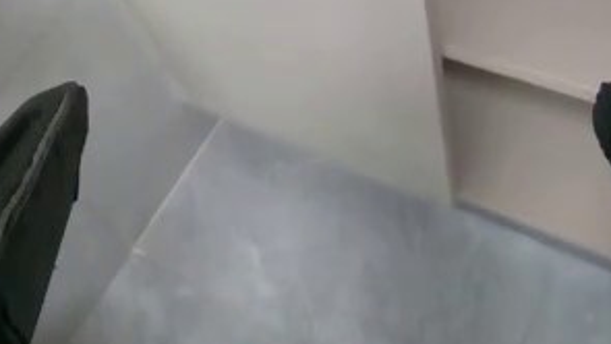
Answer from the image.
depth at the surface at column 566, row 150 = 83 centimeters
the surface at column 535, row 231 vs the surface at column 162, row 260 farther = the surface at column 162, row 260
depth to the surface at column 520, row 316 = 87 centimeters
